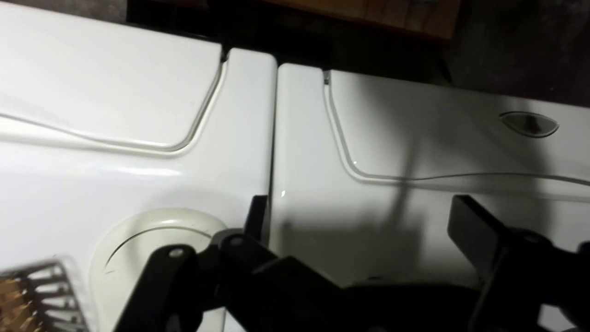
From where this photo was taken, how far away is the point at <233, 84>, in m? 0.39 m
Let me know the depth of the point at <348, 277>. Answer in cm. 37 cm
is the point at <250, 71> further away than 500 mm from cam Nope
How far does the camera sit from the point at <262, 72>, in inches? 16 in
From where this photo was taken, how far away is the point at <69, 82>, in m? 0.34 m
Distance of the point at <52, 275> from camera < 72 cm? Yep
